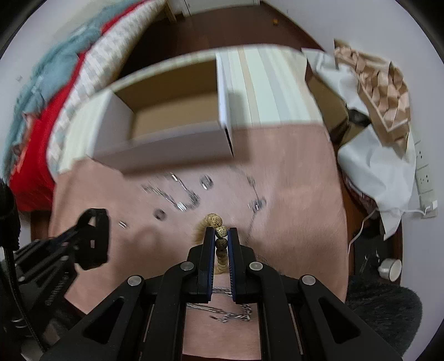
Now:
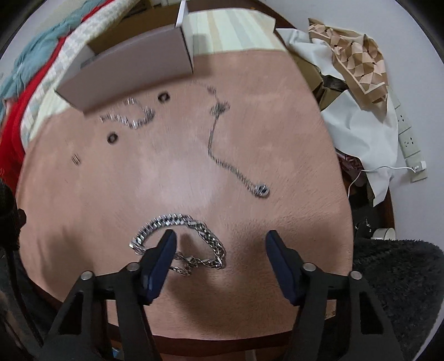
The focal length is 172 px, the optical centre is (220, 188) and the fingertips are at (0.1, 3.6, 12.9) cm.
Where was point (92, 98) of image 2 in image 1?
[131, 165]
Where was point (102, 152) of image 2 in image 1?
[151, 225]
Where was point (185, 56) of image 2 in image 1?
[227, 147]
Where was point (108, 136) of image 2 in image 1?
[155, 211]
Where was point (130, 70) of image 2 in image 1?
[172, 151]
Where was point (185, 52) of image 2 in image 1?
[228, 144]
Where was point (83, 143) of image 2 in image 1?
[128, 208]
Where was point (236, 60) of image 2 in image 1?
[273, 140]
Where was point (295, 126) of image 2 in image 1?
[318, 220]
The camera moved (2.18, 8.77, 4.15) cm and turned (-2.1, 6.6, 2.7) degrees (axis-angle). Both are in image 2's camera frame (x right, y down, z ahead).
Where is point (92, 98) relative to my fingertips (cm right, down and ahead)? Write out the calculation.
Same point in image 1: (131, 165)
Lens distortion: too large to triangulate
Estimated depth ≈ 16.0 cm
Right of the camera ≈ -17.5 cm
Down from the camera ≈ -12.2 cm
Offset = (right, down, depth) − fingertips = (-17.5, -12.2, 16.0) − (0.1, 3.6, 12.9) = (-17.6, -15.8, 3.1) cm
Between the fingers? no
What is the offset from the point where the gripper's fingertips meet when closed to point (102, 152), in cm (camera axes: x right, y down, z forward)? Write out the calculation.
Same point in image 1: (151, 225)
Lens distortion: too large to triangulate
Estimated depth ≈ 15.9 cm
Right of the camera ≈ -13.5 cm
Down from the camera ≈ -4.2 cm
Offset = (right, down, depth) − fingertips = (-13.5, -4.2, 15.9) − (0.1, 3.6, 12.9) = (-13.6, -7.8, 3.0) cm
Between the fingers? no
